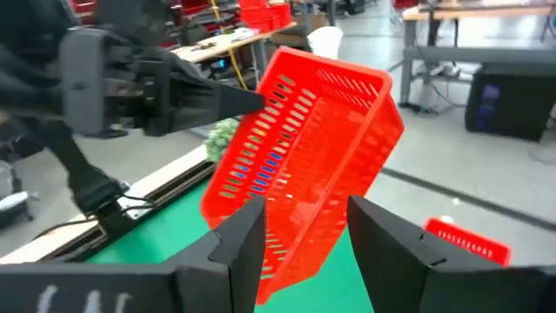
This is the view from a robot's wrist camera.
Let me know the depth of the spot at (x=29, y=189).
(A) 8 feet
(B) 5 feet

(A)

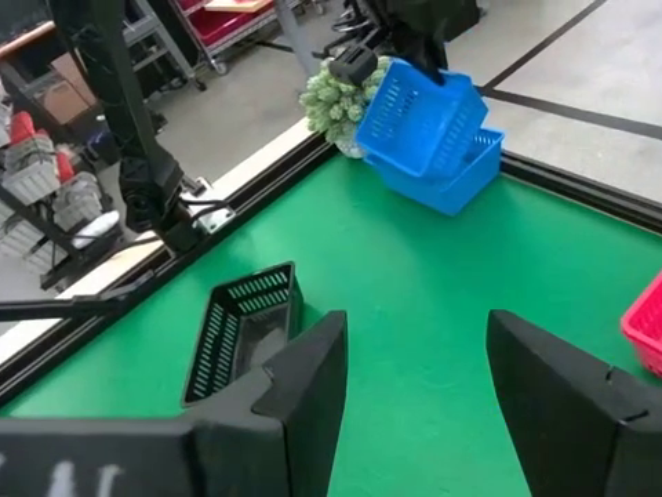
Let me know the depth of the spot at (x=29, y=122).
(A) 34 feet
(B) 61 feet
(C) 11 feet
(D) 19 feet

(C)

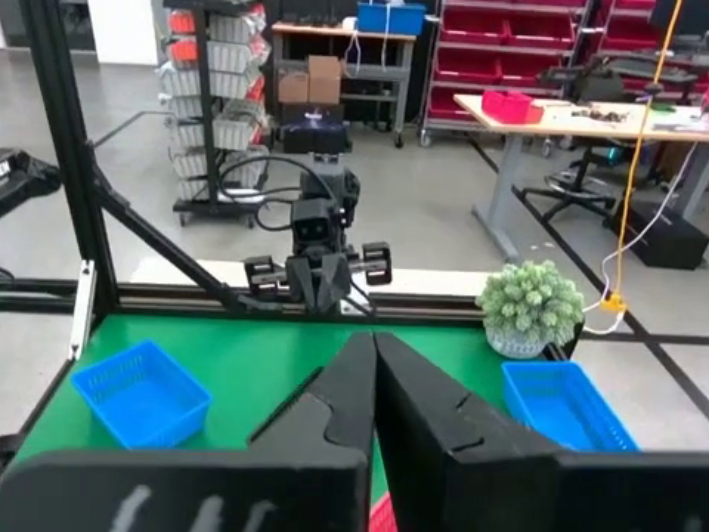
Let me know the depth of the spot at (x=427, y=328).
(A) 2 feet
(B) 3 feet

(B)

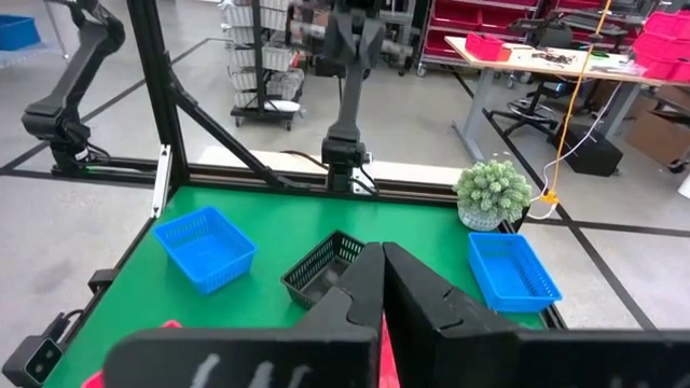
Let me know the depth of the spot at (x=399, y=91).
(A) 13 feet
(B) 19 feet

(A)

